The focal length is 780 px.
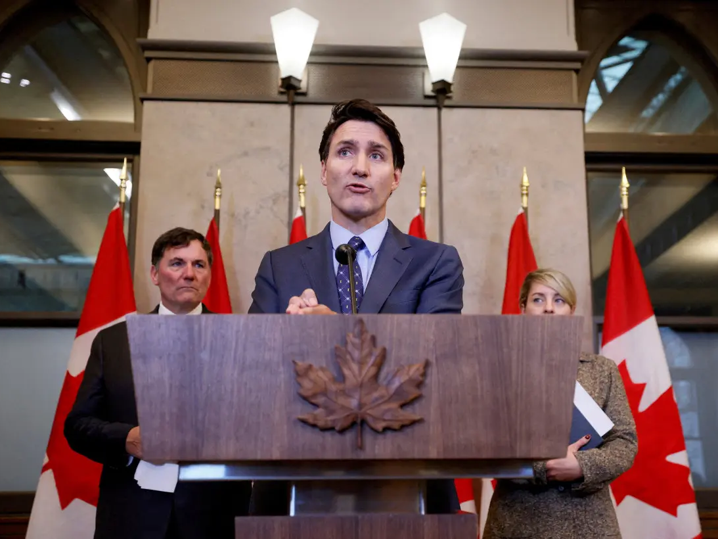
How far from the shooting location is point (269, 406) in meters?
1.09

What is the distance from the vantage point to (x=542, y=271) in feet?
8.51

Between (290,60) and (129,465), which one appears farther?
(290,60)

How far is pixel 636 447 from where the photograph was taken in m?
2.24

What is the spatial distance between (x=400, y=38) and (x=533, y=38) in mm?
685

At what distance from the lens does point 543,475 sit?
2.07 m

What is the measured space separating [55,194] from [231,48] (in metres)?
1.17

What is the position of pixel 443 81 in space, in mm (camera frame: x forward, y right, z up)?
(3660, 392, 878)

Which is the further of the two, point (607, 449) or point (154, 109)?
point (154, 109)

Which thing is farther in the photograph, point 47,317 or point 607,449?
point 47,317

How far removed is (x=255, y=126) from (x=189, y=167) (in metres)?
0.37

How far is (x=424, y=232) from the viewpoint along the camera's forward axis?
11.3ft

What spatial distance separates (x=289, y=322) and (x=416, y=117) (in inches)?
113

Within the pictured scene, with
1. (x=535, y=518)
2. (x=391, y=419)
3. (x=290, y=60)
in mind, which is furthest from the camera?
(x=290, y=60)

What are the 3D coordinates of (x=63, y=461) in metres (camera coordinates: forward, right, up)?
(3.09, -1.16, -0.75)

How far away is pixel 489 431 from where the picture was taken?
1095 millimetres

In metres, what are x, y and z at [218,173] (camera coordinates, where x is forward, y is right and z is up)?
(3.52, -0.63, 0.43)

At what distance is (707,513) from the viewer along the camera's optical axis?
3.63 m

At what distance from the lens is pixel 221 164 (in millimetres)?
3724

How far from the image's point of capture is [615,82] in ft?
14.1

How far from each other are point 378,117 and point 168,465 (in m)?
1.17

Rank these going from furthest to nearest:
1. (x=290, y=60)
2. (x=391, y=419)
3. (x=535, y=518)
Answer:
1. (x=290, y=60)
2. (x=535, y=518)
3. (x=391, y=419)

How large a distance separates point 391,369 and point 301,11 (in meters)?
2.92
